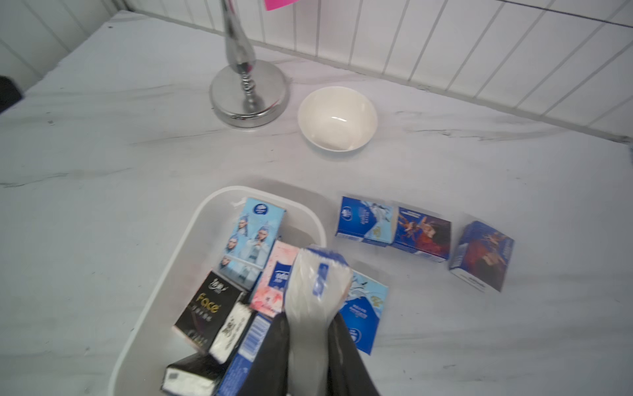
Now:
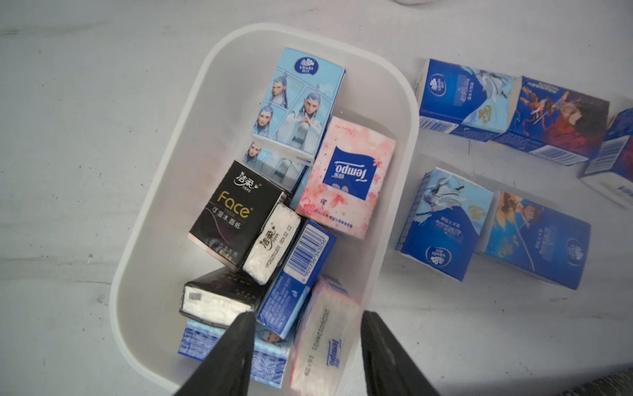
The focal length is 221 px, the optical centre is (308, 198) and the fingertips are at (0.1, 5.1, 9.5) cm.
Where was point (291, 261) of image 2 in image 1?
[244, 345]
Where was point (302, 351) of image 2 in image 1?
out of view
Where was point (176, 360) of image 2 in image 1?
out of view
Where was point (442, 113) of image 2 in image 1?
[351, 231]
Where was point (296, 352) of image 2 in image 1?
out of view
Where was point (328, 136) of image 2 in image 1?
[272, 253]
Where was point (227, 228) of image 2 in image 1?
[201, 321]
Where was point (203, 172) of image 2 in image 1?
[190, 276]
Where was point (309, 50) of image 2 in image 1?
[262, 199]
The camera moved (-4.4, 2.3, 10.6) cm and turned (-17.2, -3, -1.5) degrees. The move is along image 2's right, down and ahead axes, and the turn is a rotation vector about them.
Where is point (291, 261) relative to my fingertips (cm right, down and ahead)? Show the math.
Same point in image 1: (244, 345)
Lens distortion: small
Corrected for the turn = (244, 345) rotated by (17.2, 3, 1.5) degrees = (261, 261)
Shift in x = 261 - 291 = -30 px
Pixels from centre = 261 - 308 = -47 px
Depth = (focal length * move right - pixels from centre * move ahead) / shift = (221 * (-4.4) - (-47) * 10.6) / (-30) = (-972.4 - (-498.2)) / (-30) = -474.2 / (-30) = 15.8 cm
Right of the camera ≈ -1.2 cm
Down from the camera ≈ 4.2 cm
Offset = (right, down, depth) - fingertips = (-1.2, 4.2, 15.8) - (0.1, 5.1, 9.5) = (-1.3, -0.9, 6.3) cm
Between the fingers? no
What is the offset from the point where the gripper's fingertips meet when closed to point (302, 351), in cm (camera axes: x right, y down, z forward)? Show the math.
Same point in image 1: out of view, so can't triangulate
Depth by eye ≈ 12.5 cm
Right of the camera ≈ -0.3 cm
Down from the camera ≈ 8.1 cm
Offset = (right, down, depth) - fingertips = (-0.3, 8.1, 12.5) - (0.1, 5.1, 9.5) = (-0.4, 3.0, 3.0) cm
Between the fingers? no
